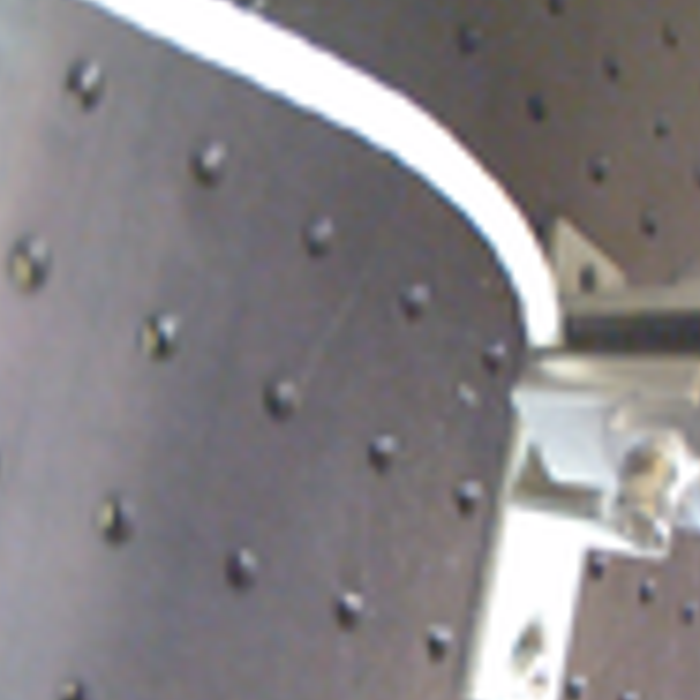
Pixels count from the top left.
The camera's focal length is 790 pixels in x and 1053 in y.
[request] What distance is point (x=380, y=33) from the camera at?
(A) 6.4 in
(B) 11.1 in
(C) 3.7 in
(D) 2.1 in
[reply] A
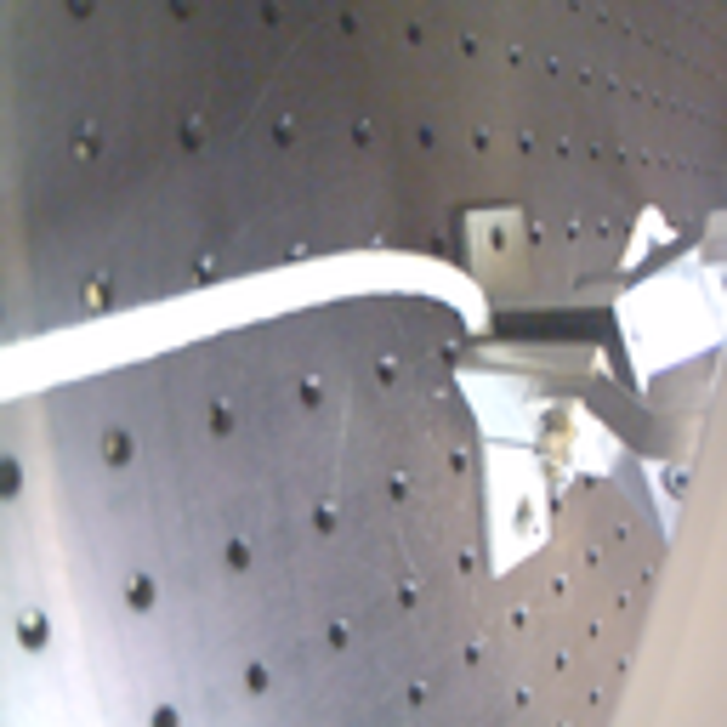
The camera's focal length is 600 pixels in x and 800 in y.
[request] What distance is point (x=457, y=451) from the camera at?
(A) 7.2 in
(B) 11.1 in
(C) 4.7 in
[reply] A
